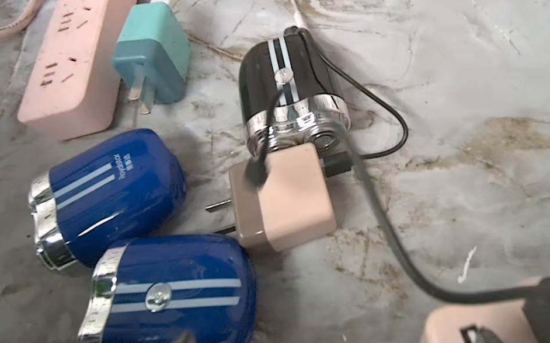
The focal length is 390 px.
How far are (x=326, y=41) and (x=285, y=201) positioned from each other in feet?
0.394

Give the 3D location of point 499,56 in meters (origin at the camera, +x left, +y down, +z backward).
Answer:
(-0.137, -0.065, -0.217)

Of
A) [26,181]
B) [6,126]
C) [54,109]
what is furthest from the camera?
[6,126]

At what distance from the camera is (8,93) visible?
30.3cm

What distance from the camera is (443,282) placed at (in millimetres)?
177

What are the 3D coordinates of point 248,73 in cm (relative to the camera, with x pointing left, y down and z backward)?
(1.3, -5.2, -21.9)

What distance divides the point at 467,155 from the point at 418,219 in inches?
1.73

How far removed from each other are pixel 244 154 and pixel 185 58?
80 mm

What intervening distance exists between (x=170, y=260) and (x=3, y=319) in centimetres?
10.6

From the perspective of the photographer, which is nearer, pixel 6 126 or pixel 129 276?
pixel 129 276

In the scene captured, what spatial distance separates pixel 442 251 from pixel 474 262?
0.049 feet

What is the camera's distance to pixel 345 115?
20.1 centimetres

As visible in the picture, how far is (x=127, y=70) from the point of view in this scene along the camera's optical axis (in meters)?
0.237

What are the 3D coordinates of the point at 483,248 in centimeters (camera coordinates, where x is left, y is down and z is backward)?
(-9.9, 3.4, -17.8)

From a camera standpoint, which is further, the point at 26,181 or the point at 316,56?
the point at 26,181

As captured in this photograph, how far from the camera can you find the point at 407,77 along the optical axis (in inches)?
8.94

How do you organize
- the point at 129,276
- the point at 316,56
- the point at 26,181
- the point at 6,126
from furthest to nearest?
the point at 6,126, the point at 26,181, the point at 316,56, the point at 129,276

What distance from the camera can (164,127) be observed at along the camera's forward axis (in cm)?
25.7

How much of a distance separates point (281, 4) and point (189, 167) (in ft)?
0.421

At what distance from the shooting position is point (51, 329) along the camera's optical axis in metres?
0.220

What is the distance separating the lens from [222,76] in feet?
0.863

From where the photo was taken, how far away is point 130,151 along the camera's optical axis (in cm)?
21.4

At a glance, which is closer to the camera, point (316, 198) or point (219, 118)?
point (316, 198)
